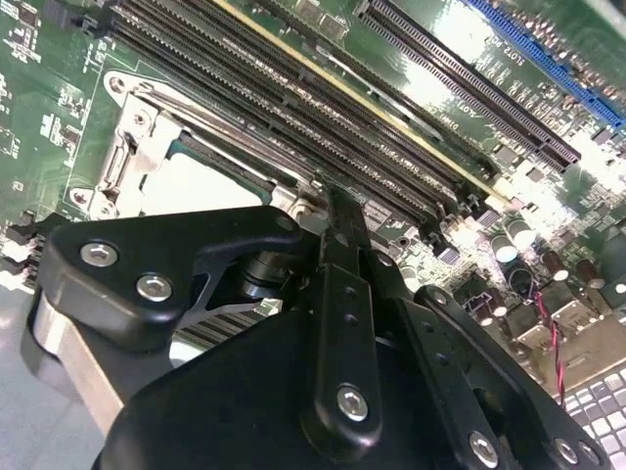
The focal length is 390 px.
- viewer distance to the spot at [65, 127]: 150 millimeters
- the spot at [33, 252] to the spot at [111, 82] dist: 87 millimeters
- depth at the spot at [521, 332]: 174 millimeters
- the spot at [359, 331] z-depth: 81 millimeters
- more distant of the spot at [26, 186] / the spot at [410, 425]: the spot at [26, 186]
